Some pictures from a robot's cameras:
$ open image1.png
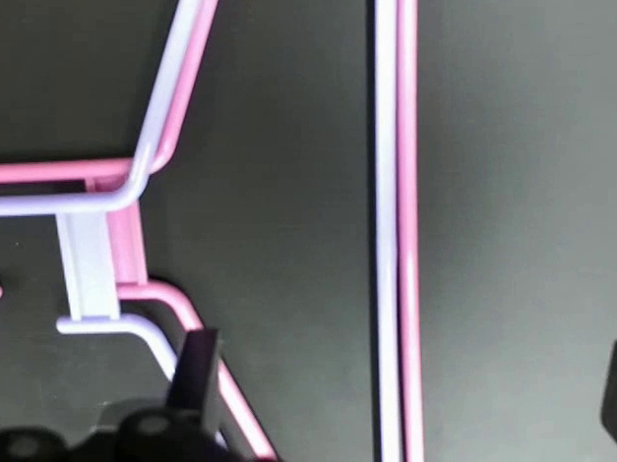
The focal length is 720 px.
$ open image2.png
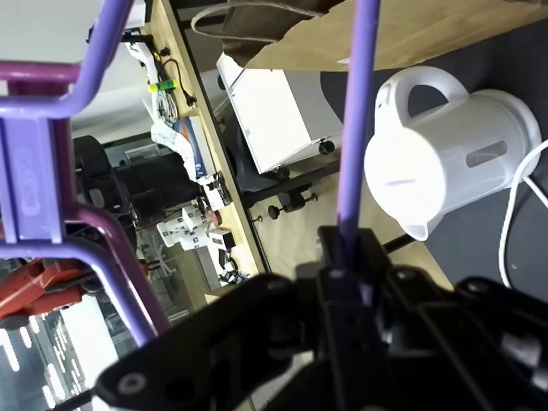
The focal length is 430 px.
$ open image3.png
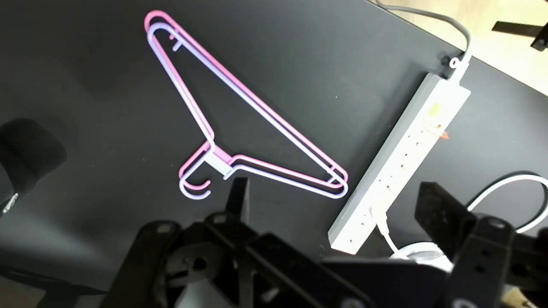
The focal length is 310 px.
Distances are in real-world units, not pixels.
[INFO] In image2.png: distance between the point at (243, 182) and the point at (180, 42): 87.0 centimeters
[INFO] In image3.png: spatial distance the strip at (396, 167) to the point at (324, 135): 12.1 centimeters
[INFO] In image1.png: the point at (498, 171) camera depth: 26.8 centimeters
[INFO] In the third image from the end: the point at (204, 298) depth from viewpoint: 28.4 centimeters
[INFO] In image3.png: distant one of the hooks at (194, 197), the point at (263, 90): The hooks at (194, 197)
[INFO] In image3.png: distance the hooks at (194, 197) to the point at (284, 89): 23.9 centimeters
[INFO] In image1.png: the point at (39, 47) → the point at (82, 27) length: 1.8 centimeters
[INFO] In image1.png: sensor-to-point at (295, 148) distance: 26.8 centimeters
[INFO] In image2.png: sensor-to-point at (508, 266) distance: 63.5 centimeters
